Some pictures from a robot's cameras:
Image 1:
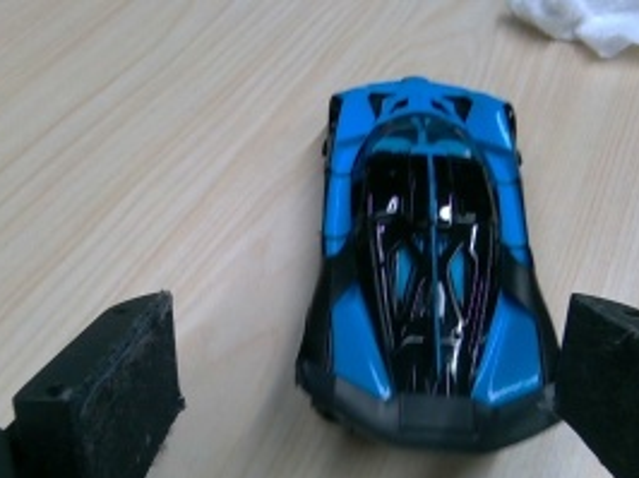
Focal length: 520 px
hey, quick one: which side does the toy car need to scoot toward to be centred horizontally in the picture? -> left
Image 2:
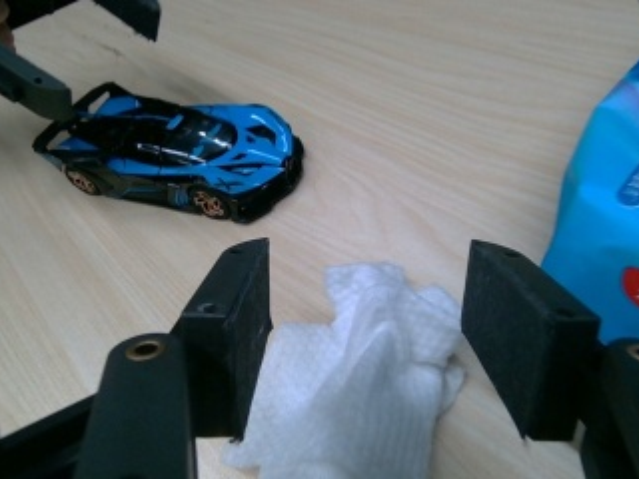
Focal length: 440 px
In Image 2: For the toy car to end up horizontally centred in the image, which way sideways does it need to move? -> right
